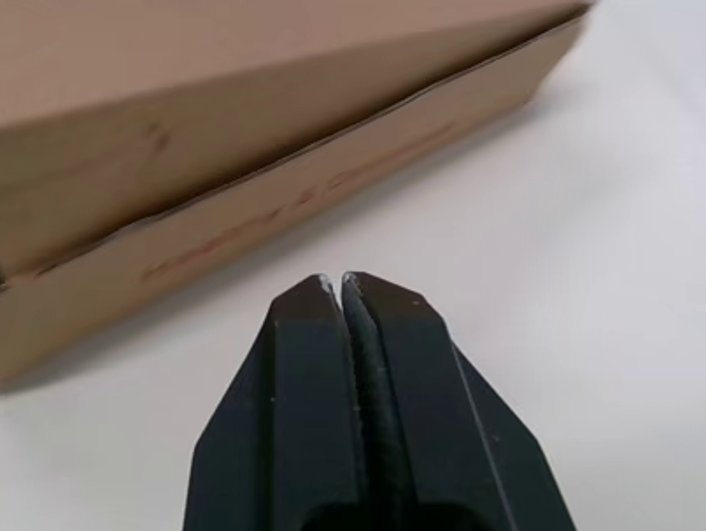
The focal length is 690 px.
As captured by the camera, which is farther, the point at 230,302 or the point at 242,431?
the point at 230,302

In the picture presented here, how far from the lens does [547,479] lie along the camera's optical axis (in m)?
0.066

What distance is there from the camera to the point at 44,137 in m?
0.101

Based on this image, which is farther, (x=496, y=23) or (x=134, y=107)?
(x=496, y=23)

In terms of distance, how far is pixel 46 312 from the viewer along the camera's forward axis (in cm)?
13.8

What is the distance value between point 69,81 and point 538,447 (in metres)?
0.086

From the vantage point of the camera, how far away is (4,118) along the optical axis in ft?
0.312

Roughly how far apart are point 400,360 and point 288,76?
0.265ft

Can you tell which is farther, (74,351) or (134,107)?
(74,351)

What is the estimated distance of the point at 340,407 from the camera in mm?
66

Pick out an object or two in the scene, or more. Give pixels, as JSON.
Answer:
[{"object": "lid", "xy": [253, 130]}]

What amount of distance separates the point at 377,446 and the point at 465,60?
0.465 ft

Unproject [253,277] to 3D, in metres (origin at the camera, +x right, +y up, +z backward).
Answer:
(-0.026, -0.003, -0.176)

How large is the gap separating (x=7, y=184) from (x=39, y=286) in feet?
0.099

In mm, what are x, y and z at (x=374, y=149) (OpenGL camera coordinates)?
(5, 31, -184)

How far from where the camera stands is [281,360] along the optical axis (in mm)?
70

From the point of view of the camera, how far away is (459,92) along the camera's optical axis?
191mm

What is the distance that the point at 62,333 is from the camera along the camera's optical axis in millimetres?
150
